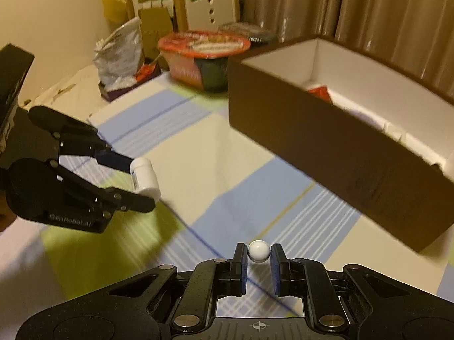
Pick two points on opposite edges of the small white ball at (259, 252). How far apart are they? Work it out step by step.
Real size ≈ 1.3 cm
Endpoints: (258, 240), (260, 263)
Size in pixels = √((260 - 258)² + (263 - 240)²) = 23 px
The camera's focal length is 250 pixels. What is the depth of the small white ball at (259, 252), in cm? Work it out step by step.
Depth = focal length · real size / size in pixels = 250 · 1.3 / 23 = 14.1 cm
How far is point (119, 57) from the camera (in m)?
0.90
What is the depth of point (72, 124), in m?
0.18
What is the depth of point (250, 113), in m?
0.33
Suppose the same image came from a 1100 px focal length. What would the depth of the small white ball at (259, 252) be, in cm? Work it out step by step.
Depth = focal length · real size / size in pixels = 1100 · 1.3 / 23 = 62.2 cm
